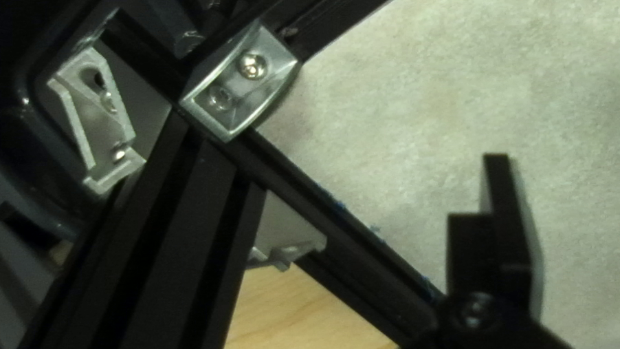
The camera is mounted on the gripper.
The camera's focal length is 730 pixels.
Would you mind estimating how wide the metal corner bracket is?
0.021 m
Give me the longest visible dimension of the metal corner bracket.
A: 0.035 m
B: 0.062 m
A
